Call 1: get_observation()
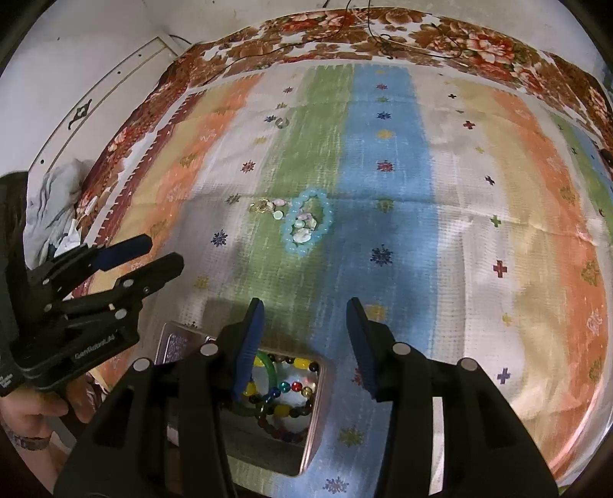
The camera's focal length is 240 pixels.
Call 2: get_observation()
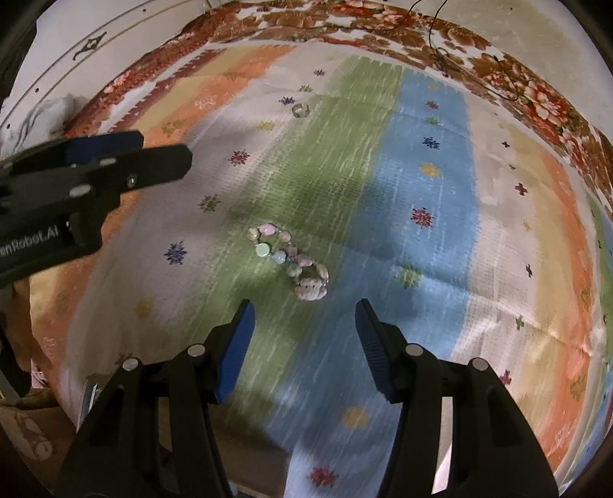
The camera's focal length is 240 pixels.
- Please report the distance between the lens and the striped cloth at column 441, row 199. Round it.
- About 20 centimetres from the camera.
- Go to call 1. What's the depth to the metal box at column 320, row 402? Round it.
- 13 centimetres or so.
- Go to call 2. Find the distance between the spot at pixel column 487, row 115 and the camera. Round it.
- The spot at pixel column 487, row 115 sits about 28 centimetres away.
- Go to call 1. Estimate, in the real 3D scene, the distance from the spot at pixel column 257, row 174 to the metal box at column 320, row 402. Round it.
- I'd say 28 centimetres.
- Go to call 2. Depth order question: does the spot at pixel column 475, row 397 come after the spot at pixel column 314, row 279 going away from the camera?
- No
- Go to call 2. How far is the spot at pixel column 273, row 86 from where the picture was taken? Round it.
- Depth: 29 centimetres.
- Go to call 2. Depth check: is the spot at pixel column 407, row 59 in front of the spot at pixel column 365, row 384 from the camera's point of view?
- No
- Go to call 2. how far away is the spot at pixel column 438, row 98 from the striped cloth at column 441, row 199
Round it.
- I'd say 23 centimetres.
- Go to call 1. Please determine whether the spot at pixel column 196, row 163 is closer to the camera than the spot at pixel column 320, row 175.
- No
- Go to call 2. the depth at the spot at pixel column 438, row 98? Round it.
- Looks like 29 centimetres.
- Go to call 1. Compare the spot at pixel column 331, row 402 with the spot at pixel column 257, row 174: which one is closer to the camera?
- The spot at pixel column 331, row 402 is the nearer one.
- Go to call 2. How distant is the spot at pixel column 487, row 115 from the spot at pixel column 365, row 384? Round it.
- The distance is about 47 centimetres.
